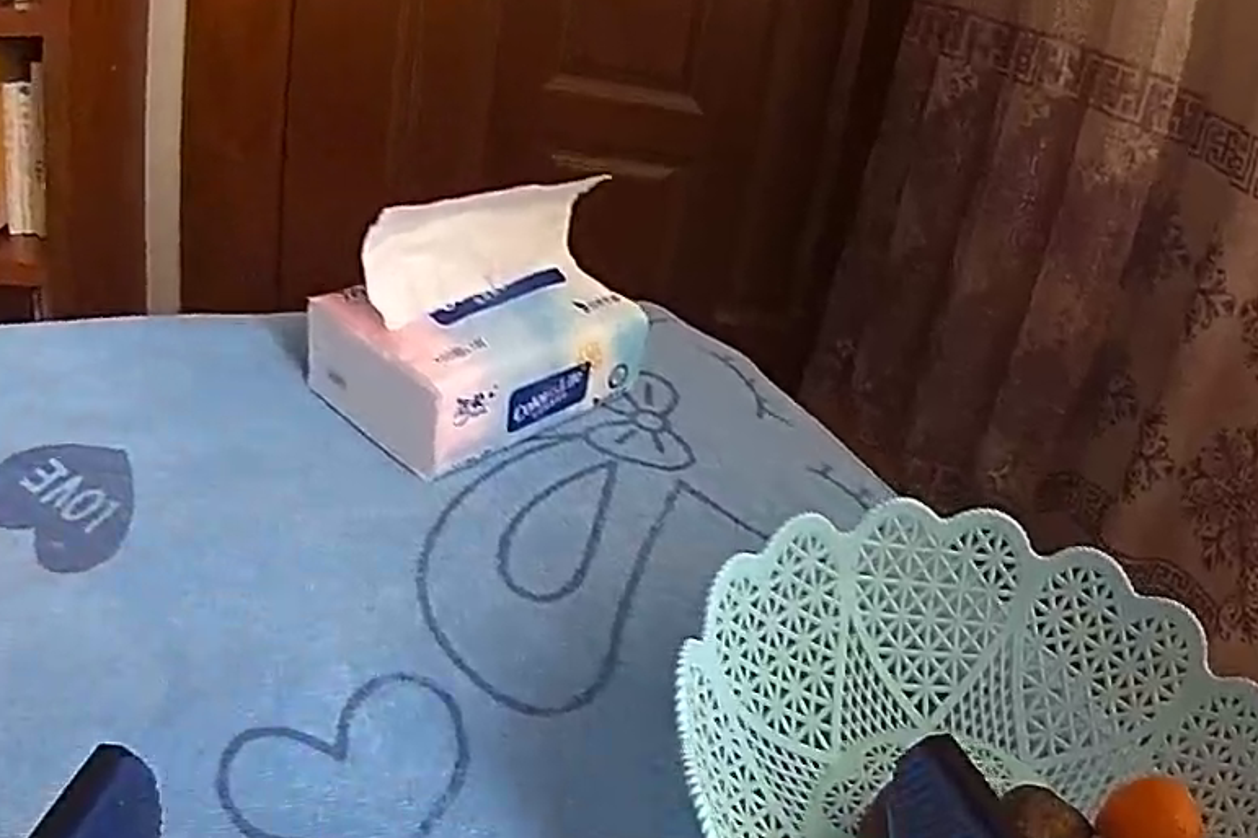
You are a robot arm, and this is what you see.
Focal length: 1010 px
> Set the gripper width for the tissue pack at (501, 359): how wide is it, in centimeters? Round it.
13
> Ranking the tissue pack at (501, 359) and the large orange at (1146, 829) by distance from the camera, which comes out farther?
tissue pack
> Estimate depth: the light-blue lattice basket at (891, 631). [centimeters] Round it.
33
